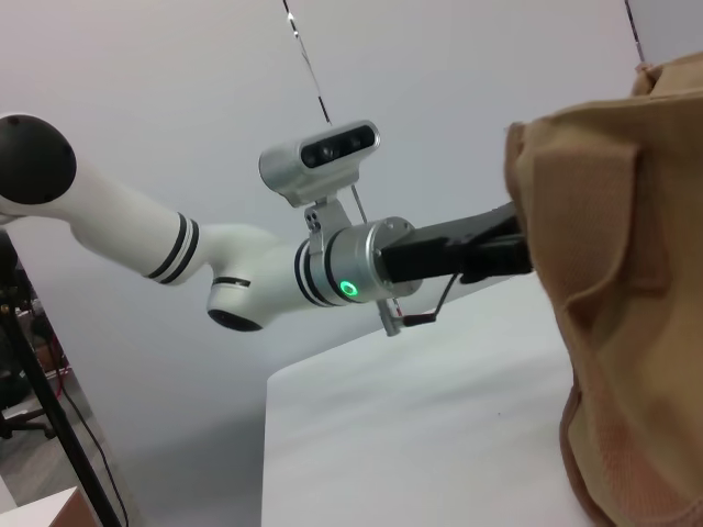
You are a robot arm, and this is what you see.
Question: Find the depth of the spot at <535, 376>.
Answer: 0.573 m.

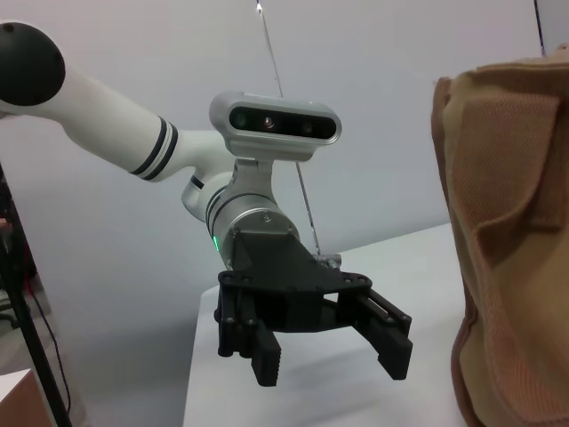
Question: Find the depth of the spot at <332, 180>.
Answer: 0.833 m.

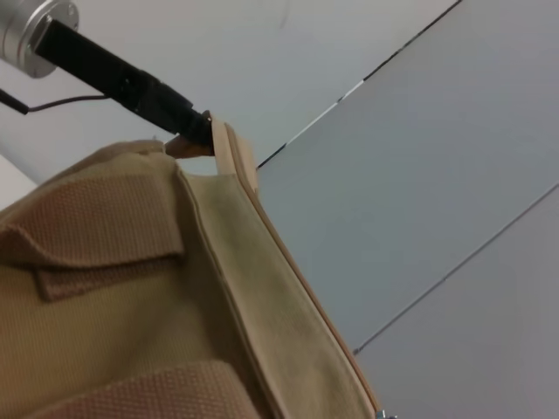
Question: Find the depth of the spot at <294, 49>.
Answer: 0.820 m.

